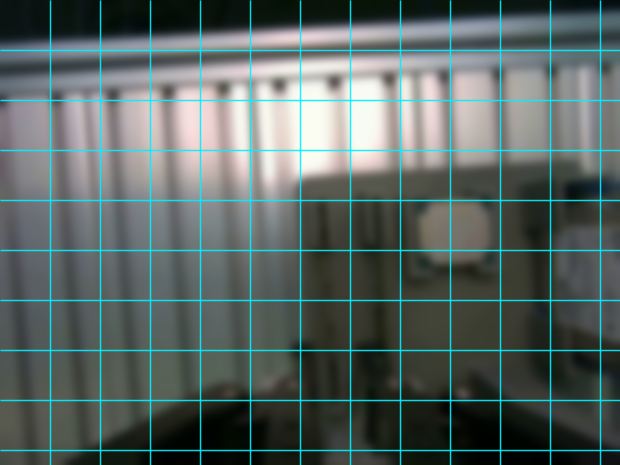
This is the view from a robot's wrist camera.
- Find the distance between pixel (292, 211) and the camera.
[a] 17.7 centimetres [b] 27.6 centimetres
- b
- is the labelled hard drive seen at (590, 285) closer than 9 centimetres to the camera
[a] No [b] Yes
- a
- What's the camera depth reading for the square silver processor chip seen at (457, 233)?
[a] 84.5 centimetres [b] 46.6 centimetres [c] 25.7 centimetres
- c
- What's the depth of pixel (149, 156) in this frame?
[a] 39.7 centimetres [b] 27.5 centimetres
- b
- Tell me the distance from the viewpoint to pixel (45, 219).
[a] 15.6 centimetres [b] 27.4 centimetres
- b
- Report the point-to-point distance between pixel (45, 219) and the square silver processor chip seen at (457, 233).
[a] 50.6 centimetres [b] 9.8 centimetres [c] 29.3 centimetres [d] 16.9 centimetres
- c
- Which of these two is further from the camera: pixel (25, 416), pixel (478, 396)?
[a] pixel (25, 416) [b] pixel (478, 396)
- a
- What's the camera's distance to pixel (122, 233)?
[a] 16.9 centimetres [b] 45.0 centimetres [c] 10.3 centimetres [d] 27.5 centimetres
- d
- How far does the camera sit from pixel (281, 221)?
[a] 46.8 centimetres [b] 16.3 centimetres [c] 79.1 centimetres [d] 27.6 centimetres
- d
